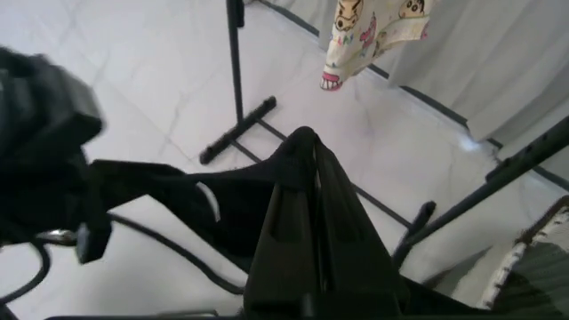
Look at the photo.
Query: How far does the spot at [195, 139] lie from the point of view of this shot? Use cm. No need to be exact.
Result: approx. 108cm
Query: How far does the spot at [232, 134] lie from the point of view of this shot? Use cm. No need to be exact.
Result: approx. 106cm
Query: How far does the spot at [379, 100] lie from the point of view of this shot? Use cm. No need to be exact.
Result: approx. 124cm
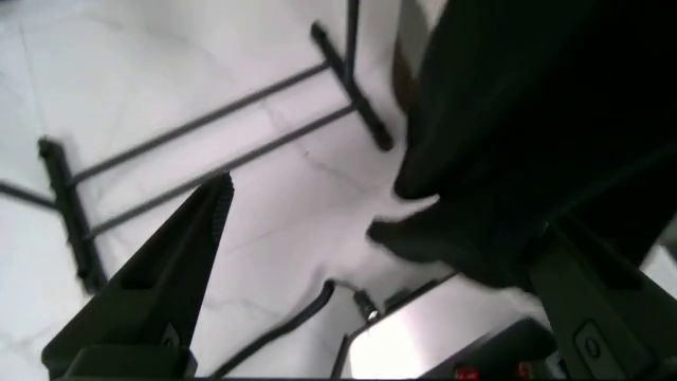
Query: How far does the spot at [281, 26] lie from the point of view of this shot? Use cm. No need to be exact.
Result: approx. 92cm
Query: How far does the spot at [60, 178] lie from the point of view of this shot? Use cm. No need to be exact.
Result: approx. 77cm
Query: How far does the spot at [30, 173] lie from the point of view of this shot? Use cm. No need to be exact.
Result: approx. 79cm
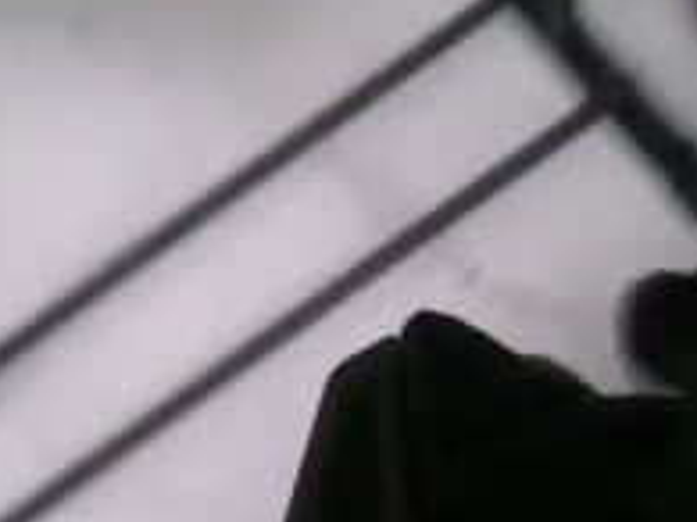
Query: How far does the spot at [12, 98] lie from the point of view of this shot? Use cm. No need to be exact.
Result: approx. 112cm
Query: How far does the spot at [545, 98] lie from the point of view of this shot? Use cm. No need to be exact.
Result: approx. 99cm
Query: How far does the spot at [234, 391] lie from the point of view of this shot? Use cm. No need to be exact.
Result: approx. 95cm
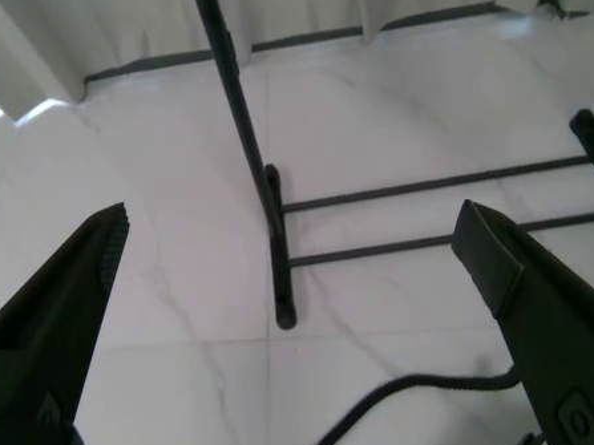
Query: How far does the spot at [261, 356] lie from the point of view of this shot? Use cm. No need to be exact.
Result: approx. 83cm
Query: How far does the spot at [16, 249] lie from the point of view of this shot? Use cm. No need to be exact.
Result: approx. 102cm
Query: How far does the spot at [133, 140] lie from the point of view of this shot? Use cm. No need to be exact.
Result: approx. 118cm
